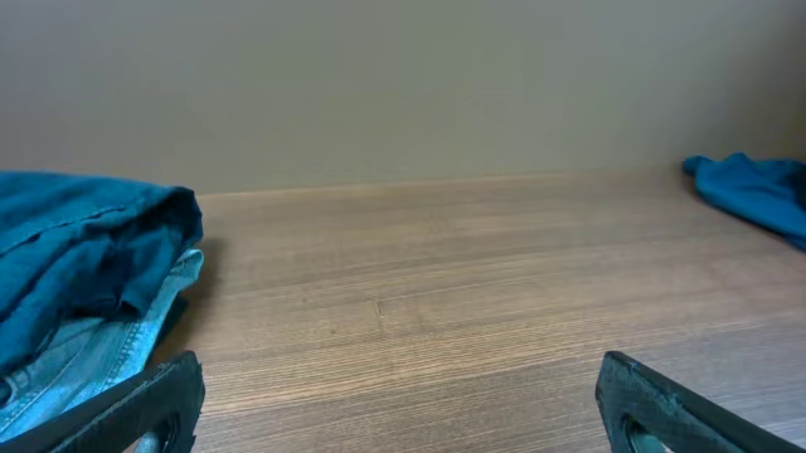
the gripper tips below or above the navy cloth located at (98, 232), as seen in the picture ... below
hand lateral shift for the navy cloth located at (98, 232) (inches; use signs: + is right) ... -8.9
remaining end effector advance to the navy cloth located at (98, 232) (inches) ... 7.8
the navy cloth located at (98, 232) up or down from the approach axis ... down
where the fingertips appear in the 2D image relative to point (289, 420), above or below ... above
